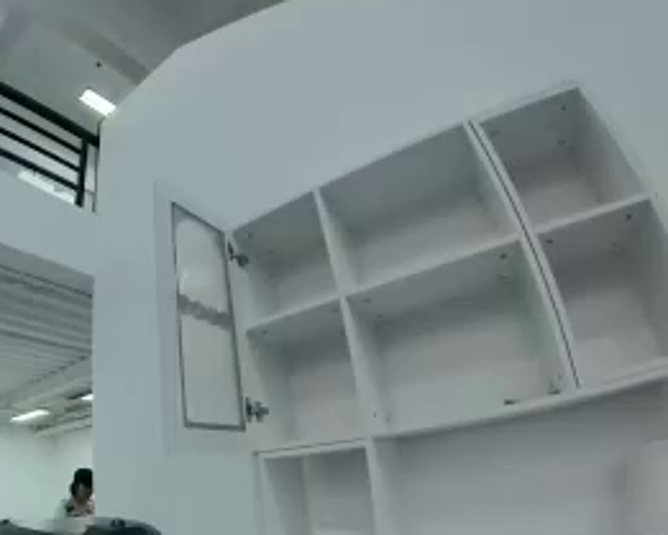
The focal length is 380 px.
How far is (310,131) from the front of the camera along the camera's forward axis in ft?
5.062

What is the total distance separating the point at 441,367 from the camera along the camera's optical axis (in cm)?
102.3

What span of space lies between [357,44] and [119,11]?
355.2 centimetres

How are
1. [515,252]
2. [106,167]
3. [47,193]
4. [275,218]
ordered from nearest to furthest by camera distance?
[515,252], [275,218], [47,193], [106,167]

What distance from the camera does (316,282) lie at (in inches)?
49.19

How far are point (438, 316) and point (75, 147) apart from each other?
2.815 metres

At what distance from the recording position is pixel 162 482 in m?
1.226

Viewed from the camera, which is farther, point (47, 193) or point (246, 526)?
point (47, 193)

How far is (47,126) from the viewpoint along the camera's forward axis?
2.529 m

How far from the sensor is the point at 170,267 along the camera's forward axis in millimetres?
818

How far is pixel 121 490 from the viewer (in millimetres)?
1285

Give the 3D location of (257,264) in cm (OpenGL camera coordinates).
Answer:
(-23.4, 1.2, -121.9)

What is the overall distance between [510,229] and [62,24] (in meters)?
4.526

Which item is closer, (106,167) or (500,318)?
(500,318)

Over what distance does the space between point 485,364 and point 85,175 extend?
275.2cm

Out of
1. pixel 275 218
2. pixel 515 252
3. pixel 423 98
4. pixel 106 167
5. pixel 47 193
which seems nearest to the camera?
pixel 515 252

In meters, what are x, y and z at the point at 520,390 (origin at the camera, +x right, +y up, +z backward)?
(0.463, -0.269, -0.938)

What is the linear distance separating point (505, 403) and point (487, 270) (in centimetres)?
31.5

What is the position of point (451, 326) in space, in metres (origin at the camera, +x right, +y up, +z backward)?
(0.309, -0.143, -1.056)

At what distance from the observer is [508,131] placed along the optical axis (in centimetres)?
99.2

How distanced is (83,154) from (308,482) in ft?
9.121

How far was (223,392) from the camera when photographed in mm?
816
